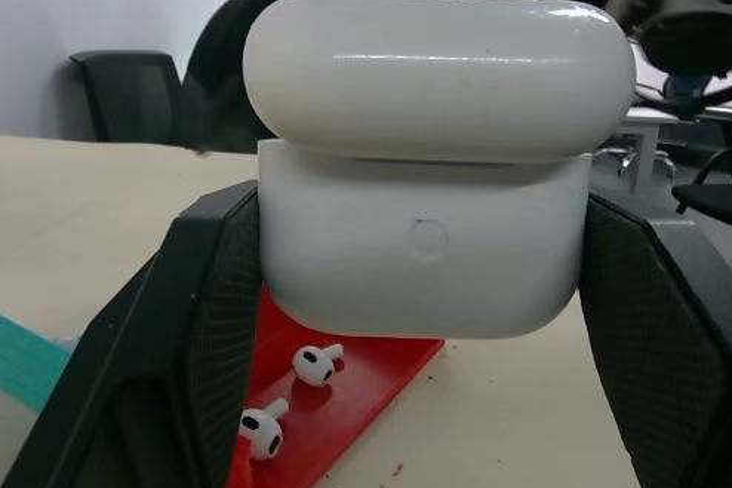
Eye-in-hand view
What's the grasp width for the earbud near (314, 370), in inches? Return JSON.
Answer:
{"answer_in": 0.8}
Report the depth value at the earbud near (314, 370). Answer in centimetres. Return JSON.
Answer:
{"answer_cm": 28.4}
